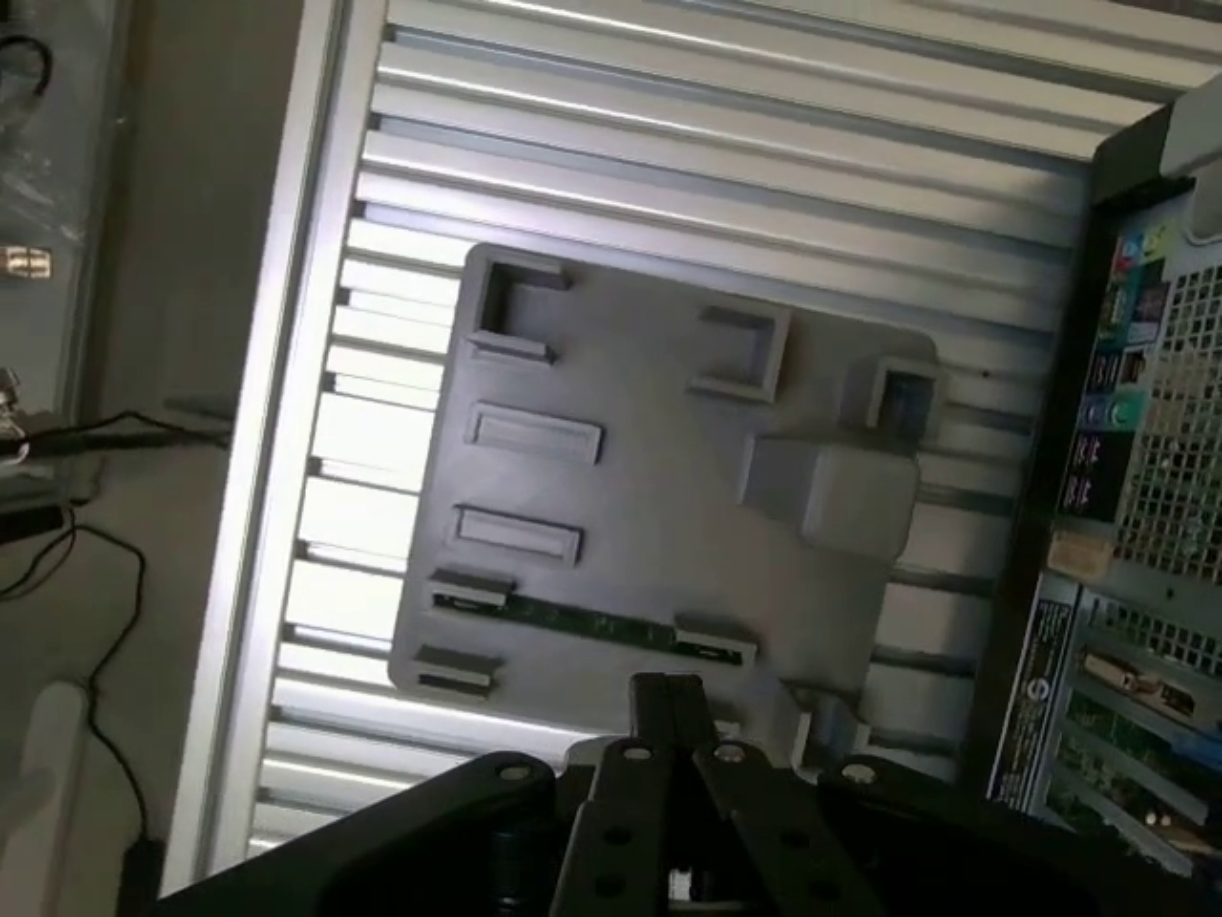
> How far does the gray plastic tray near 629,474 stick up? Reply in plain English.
It's 146 millimeters tall.
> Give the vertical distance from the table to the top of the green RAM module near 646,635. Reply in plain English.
It reaches 26 millimeters.
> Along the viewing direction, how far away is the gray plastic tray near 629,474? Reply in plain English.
Somewhere near 340 millimeters.
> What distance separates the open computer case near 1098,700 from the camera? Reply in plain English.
Around 300 millimeters.
